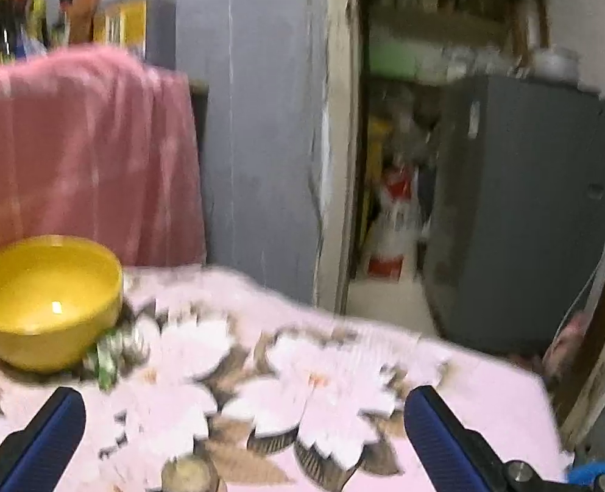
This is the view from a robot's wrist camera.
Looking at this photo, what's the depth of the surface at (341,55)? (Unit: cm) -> Its depth is about 56.5cm.
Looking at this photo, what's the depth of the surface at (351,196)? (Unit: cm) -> Its depth is about 68.6cm.
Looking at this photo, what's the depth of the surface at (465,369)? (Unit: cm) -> Its depth is about 26.1cm.
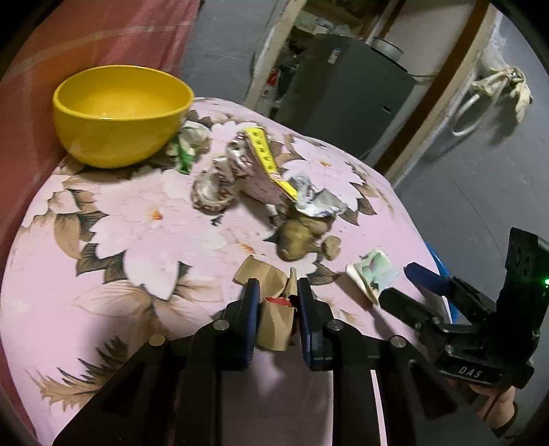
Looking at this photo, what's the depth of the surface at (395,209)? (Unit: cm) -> Its depth is about 25.3cm.
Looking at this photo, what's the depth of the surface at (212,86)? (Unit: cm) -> Its depth is about 47.6cm.
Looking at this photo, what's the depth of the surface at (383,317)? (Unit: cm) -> Its depth is about 14.9cm.
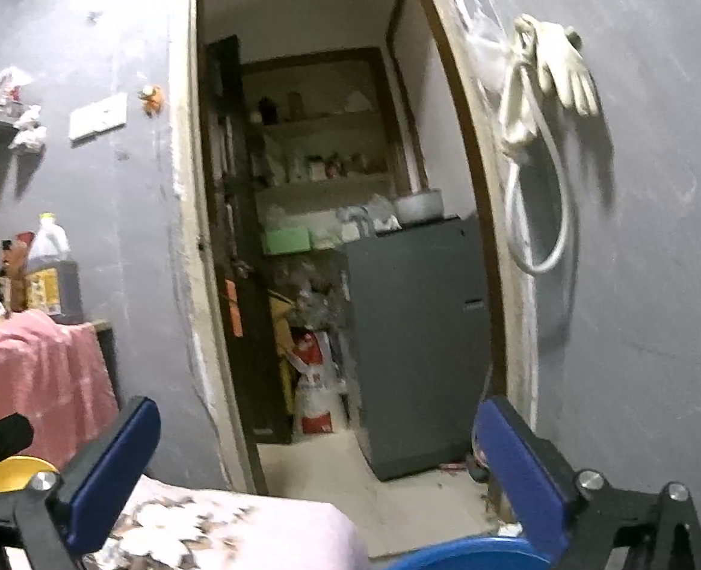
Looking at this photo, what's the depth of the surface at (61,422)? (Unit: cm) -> Its depth is about 46.1cm.
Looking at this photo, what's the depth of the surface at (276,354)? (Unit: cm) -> Its depth is about 159.1cm.
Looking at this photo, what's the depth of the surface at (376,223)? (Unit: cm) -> Its depth is about 195.7cm.
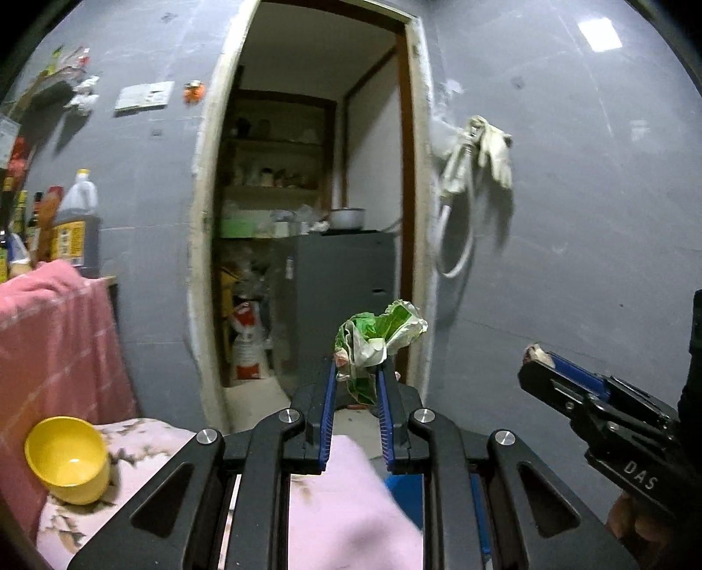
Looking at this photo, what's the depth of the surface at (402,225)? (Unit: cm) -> Its depth is about 96.8cm.
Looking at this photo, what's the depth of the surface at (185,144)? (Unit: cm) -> Its depth is about 51.4cm.
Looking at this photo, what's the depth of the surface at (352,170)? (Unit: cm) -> Its depth is about 172.5cm.
